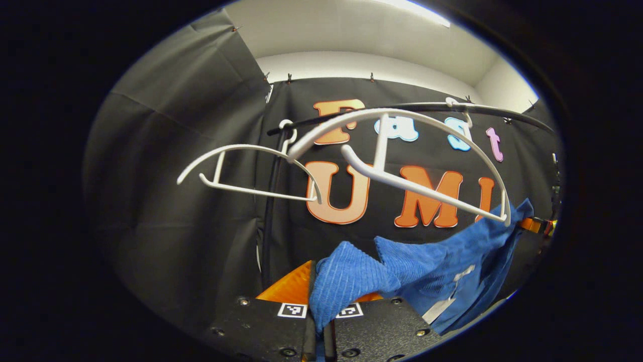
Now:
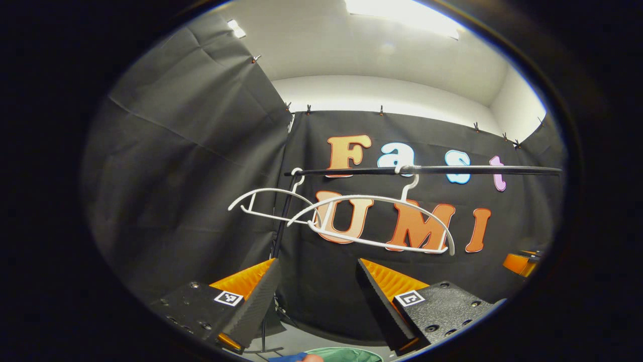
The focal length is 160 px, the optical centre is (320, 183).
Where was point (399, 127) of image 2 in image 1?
[393, 93]
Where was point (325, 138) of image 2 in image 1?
[311, 104]
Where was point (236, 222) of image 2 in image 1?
[210, 210]
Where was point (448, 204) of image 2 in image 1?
[456, 172]
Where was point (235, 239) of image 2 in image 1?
[212, 232]
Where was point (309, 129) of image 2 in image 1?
[290, 99]
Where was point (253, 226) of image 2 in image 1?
[232, 213]
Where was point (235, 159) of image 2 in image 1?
[204, 129]
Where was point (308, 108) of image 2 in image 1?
[289, 77]
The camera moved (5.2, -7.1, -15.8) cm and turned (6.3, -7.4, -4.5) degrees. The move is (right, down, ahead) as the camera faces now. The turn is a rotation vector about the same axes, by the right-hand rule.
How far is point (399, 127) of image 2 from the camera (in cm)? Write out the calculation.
In image 1: (393, 93)
Lens distortion: too large to triangulate
Depth by eye ≈ 88.0 cm
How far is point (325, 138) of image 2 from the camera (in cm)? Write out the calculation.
In image 1: (311, 104)
Lens distortion: too large to triangulate
Depth by eye ≈ 98.3 cm
